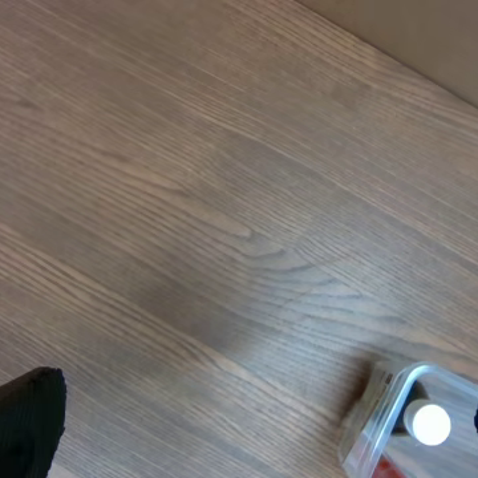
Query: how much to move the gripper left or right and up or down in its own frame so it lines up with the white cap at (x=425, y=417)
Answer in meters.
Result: It's 0.118m to the right and 0.191m down.
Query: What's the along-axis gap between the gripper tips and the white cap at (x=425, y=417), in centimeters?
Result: 16.2cm ahead.
